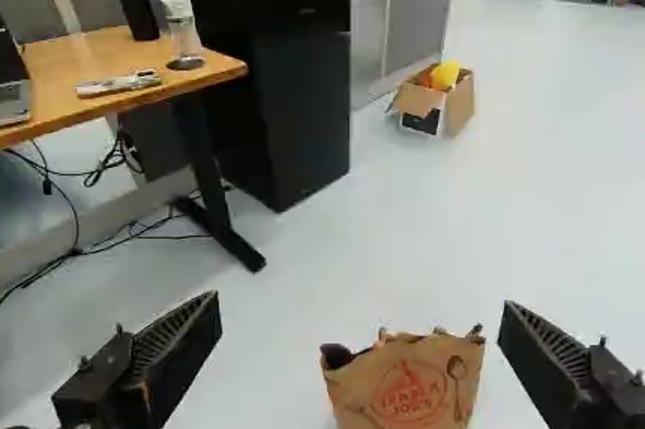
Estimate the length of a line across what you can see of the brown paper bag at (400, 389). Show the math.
Actual span ≈ 34.2 cm
Endpoints: (328, 395), (478, 384)
Span in pixels = √((478 - 328)² + (395 - 384)²) = 150 px
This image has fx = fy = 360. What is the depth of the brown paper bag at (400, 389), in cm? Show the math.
Depth = focal length · actual span / span in pixels = 360 · 34.2 / 150 = 82.1 cm
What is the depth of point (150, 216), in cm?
152.5
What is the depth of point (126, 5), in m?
0.943
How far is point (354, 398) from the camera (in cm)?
77.3
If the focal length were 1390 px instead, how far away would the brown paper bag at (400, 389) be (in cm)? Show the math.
Depth = focal length · actual span / span in pixels = 1390 · 34.2 / 150 = 316.9 cm
